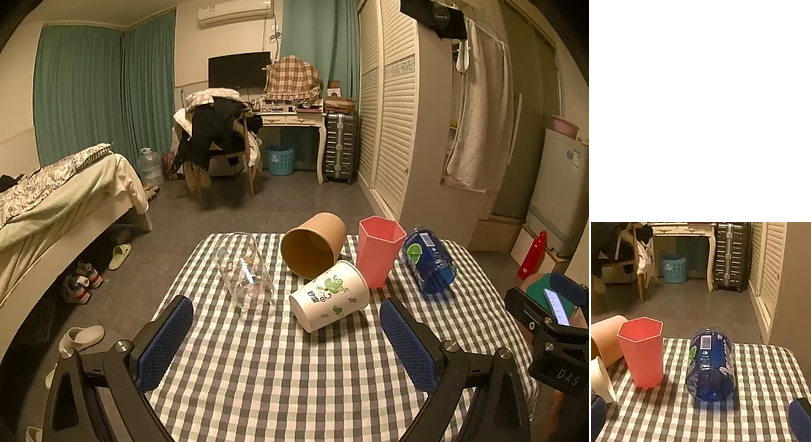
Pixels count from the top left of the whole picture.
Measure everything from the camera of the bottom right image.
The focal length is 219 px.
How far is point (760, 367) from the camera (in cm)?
37.4
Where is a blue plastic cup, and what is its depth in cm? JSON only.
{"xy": [711, 366], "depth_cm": 27.7}
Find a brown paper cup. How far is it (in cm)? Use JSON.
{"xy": [599, 339], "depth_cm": 31.3}
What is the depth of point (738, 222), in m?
1.928
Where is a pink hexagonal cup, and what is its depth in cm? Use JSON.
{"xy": [642, 352], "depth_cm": 28.5}
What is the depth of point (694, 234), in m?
1.958
